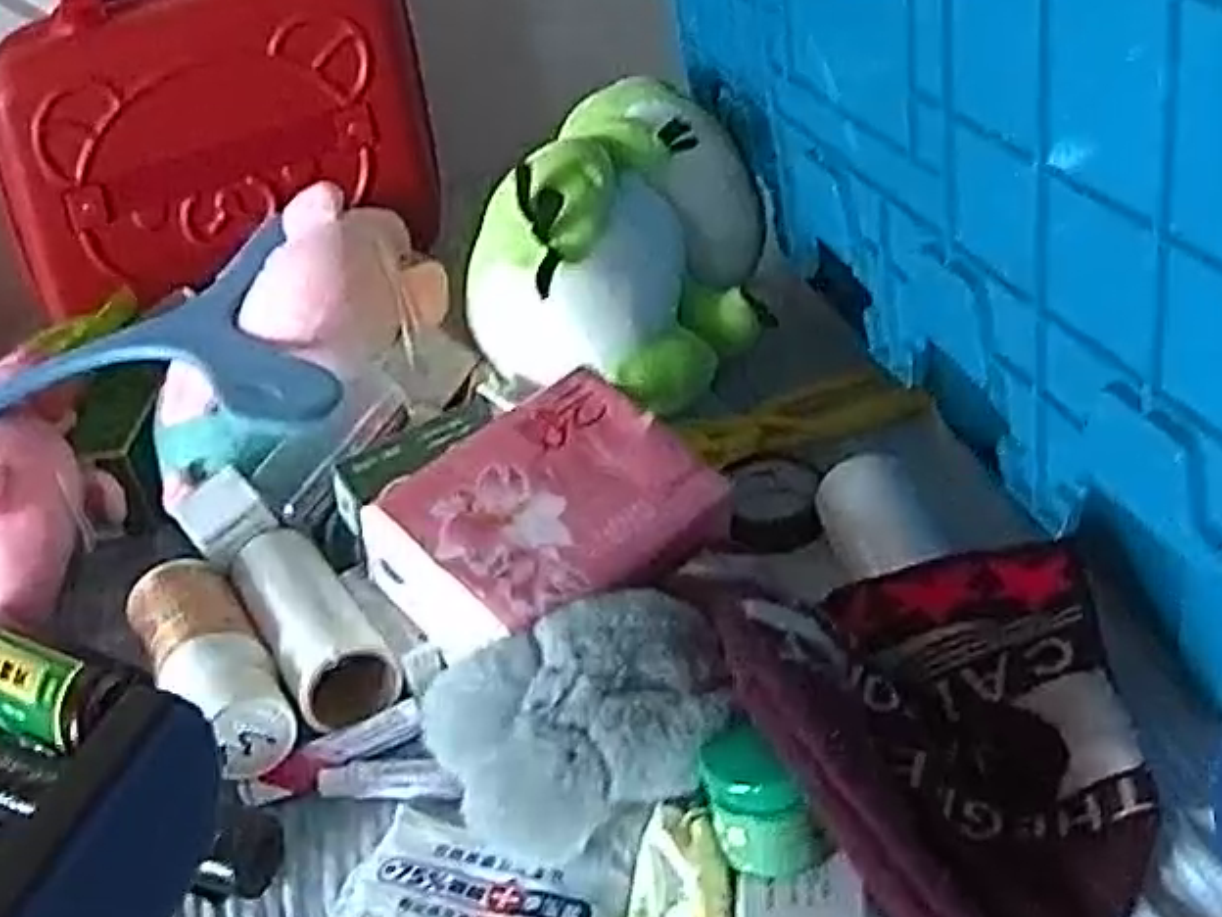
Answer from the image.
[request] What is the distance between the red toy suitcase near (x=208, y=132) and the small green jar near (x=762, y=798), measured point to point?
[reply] About 57 cm
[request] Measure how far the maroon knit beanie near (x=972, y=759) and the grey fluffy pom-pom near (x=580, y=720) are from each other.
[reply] About 14 cm
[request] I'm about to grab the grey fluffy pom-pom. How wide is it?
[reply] About 7 cm
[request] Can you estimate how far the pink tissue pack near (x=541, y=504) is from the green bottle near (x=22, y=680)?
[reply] About 24 cm
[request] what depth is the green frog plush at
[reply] About 55 cm
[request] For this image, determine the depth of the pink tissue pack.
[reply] About 44 cm
